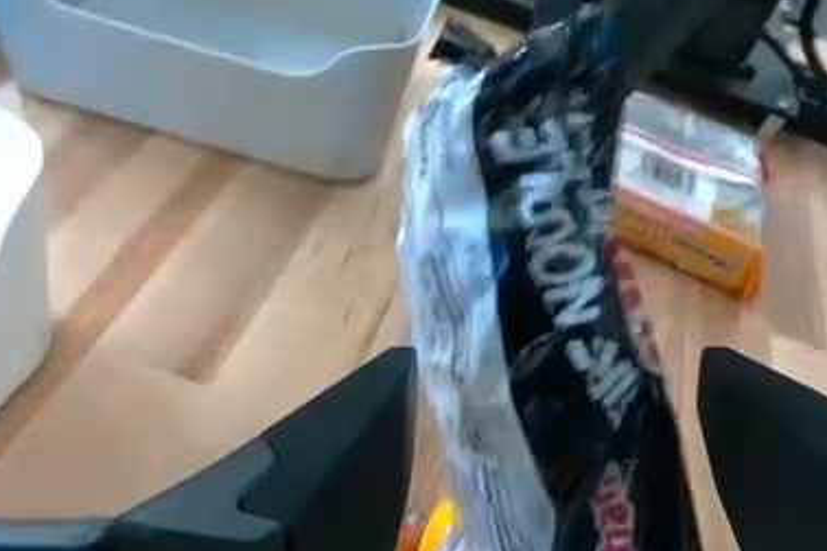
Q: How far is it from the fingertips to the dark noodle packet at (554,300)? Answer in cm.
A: 1.6 cm from the fingertips.
